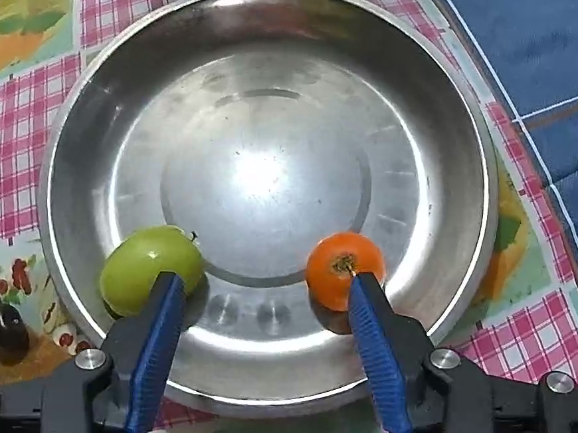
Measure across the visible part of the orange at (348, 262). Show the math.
True size ≈ 3.6 cm
Endpoints: (310, 294), (373, 243)
Size in the image = sqrt((373 - 310)^2 + (294 - 243)^2) = 81 px
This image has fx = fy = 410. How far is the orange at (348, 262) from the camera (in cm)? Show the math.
Depth = focal length * true size / size in the image = 410 * 3.6 / 81 = 18.2 cm
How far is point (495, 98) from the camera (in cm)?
23.4
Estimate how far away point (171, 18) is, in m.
0.230
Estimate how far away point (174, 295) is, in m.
0.108
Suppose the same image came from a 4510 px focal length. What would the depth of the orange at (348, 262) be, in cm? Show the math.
Depth = focal length * true size / size in the image = 4510 * 3.6 / 81 = 200.4 cm
